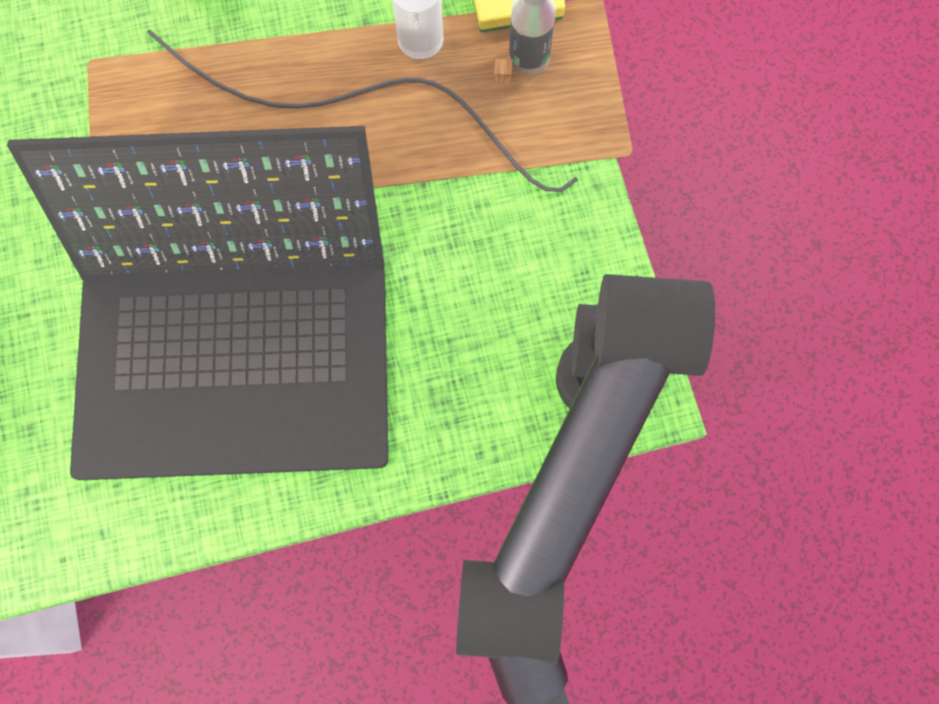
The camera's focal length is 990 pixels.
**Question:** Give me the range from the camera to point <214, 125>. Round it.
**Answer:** 1.22 meters.

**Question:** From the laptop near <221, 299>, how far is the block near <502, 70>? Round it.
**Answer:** 0.44 meters.

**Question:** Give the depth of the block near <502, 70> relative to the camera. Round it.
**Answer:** 1.22 meters.

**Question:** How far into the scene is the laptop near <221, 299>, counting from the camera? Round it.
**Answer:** 1.15 meters.

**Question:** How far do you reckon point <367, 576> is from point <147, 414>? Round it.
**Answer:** 0.69 meters.

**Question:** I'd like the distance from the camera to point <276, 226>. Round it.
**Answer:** 1.09 meters.

